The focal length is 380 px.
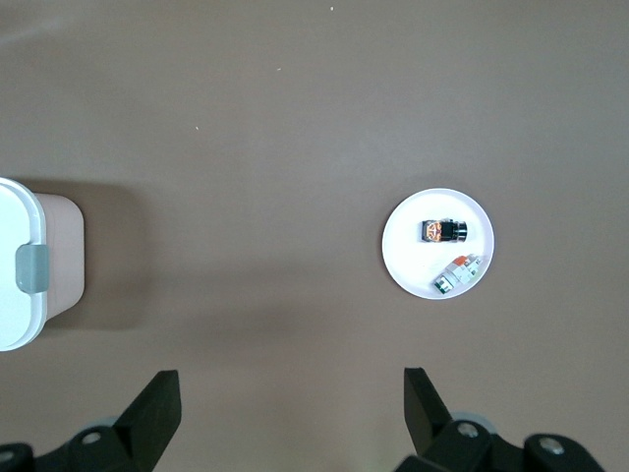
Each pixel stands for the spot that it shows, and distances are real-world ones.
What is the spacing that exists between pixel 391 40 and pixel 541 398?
670 millimetres

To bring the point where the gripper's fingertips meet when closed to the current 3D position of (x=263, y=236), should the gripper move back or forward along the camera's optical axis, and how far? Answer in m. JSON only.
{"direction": "forward", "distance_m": 0.485}

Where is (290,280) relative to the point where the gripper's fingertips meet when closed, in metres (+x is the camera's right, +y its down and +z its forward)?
(-0.034, 0.014, 0.491)

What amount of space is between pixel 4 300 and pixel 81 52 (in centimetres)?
41.0

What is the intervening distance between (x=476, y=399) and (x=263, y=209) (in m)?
0.501

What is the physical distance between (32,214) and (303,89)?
0.431m

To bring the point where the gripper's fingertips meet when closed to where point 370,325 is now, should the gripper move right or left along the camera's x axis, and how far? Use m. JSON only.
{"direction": "right", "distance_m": 0.103}

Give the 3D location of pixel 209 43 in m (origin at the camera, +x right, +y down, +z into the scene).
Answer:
(-0.176, -0.319, 0.622)

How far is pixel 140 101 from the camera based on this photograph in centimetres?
63.1

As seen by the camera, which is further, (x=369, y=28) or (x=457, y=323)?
(x=457, y=323)

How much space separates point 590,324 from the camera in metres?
0.656

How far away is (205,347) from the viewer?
66.7 cm

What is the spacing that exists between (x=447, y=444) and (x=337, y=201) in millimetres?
556

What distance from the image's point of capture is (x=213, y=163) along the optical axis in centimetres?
63.9

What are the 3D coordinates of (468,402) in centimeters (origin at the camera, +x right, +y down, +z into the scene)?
(26.9, 29.3, 67.1)

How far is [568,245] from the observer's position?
644 millimetres

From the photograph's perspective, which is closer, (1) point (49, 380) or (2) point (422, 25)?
(2) point (422, 25)

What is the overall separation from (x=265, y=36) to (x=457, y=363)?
2.110 feet

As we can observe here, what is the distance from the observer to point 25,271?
0.495 m

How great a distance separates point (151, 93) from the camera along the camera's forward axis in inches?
24.80

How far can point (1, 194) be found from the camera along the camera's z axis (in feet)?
1.603

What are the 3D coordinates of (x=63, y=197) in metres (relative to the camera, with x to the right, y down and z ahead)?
(-0.423, -0.067, 0.629)

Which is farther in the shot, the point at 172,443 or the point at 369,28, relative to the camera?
the point at 172,443

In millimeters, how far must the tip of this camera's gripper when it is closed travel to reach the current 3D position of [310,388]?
549

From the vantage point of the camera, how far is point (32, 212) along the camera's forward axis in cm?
49.5
